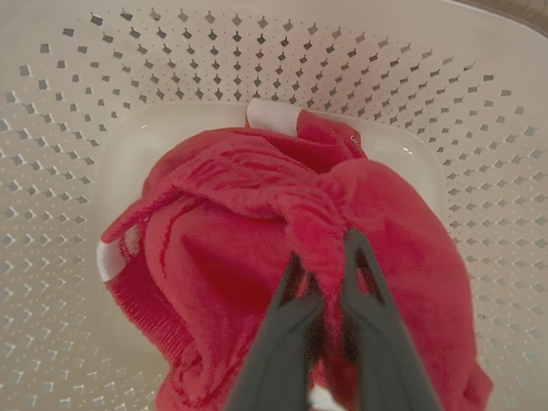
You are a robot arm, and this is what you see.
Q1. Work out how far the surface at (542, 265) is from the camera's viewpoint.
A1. 171 millimeters

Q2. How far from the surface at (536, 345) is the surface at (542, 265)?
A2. 35 millimeters

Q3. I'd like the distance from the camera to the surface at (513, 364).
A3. 178 millimeters

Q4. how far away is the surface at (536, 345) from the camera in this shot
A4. 170 millimeters

